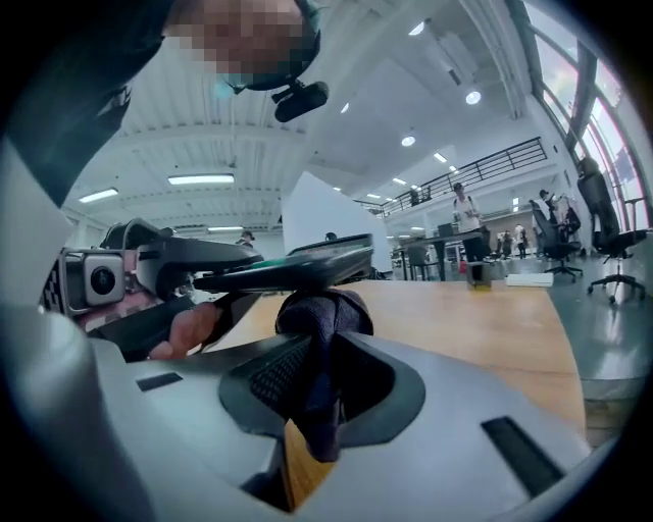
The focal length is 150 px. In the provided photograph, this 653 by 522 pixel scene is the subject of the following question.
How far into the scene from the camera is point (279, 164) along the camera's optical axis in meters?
2.566

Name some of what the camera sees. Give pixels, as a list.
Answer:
- cloth (324, 312)

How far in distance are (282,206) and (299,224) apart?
2.124 ft

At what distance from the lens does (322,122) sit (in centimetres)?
154.1

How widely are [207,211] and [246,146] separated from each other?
3080 millimetres

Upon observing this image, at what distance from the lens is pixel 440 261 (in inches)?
50.00

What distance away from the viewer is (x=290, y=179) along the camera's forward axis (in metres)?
2.784

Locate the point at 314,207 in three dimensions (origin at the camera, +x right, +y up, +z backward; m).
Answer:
(-0.310, 1.306, -3.868)

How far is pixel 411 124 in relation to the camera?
380.3cm

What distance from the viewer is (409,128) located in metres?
3.982

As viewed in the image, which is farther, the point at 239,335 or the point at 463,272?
the point at 463,272

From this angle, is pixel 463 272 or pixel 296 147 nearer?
pixel 296 147

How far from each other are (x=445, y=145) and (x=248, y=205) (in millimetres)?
6999

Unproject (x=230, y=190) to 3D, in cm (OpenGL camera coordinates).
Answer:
(-224.7, 157.7, -307.4)

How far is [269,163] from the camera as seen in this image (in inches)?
98.30

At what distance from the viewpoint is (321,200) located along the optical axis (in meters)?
4.073

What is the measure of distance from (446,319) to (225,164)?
11.117 feet

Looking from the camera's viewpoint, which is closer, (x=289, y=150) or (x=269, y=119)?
(x=269, y=119)
